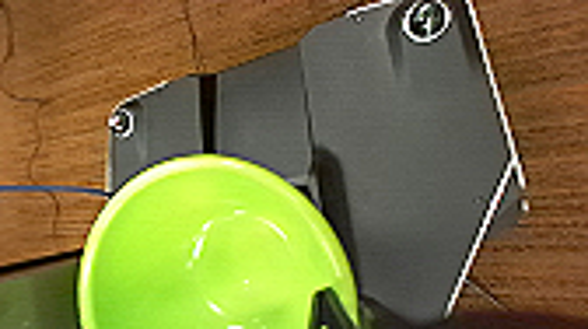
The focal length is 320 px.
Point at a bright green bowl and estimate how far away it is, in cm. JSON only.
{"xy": [211, 250], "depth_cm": 15.8}
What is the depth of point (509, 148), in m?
0.35
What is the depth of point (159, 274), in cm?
15.1
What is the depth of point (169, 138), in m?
0.56
